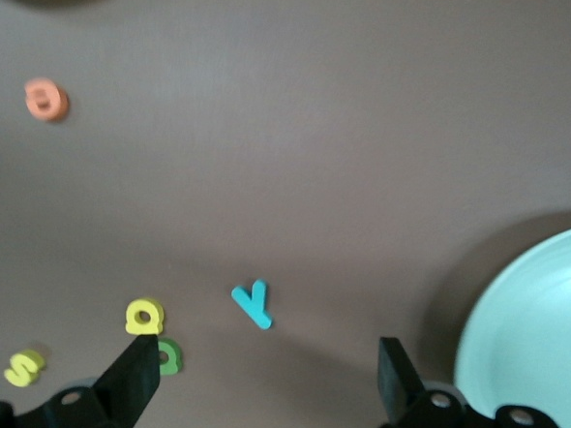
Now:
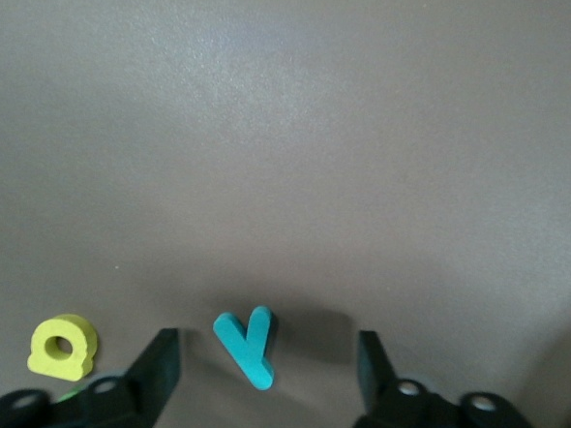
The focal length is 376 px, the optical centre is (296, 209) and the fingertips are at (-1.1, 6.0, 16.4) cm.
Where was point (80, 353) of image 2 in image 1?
[155, 319]
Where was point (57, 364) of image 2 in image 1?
[143, 327]
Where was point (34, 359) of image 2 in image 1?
[129, 326]
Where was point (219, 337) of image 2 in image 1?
[235, 300]
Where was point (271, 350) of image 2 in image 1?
[268, 305]
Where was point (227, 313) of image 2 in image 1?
[239, 286]
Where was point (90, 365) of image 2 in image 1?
[161, 327]
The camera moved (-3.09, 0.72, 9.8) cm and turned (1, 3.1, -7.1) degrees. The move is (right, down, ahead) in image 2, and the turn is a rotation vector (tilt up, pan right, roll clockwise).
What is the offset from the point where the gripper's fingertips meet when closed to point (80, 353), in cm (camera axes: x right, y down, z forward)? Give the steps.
In image 1: (155, 319)
Lens distortion: small
With the camera's turn undone = (155, 319) rotated by (-1, -3.1, 7.1) degrees = (117, 309)
Parallax in y = 309 - 353 = -44 px
Pixels from centre = 309 - 209 = 100 px
Depth = (focal length * move down - pixels from centre * move ahead) / parallax = (376 * 0.72 - 100 * 9.8) / (-44) = (270.72 - 980) / (-44) = -709.28 / (-44) = 16.1 cm
Right of the camera ~ -9.4 cm
Down from the camera ~ 6.3 cm
Offset = (right, down, depth) - fingertips = (-9.4, 6.3, 16.1) - (-1.1, 6.0, 16.4) = (-8.3, 0.3, -0.3) cm
If I closed now, would that point be between the fingertips? no
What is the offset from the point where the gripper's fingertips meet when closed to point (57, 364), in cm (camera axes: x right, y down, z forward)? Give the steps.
In image 1: (143, 327)
Lens distortion: small
With the camera's turn undone = (143, 327) rotated by (-1, -3.1, 7.1) degrees = (103, 316)
Parallax in y = 316 - 364 = -48 px
Pixels from centre = 316 - 209 = 107 px
Depth = (focal length * move down - pixels from centre * move ahead) / parallax = (376 * 0.72 - 107 * 9.8) / (-48) = (270.72 - 1048.6) / (-48) = -777.88 / (-48) = 16.2 cm
Right of the camera ~ -10.4 cm
Down from the camera ~ 6.8 cm
Offset = (right, down, depth) - fingertips = (-10.4, 6.8, 16.2) - (-1.1, 6.0, 16.4) = (-9.3, 0.8, -0.2) cm
If I closed now, would that point be between the fingertips? no
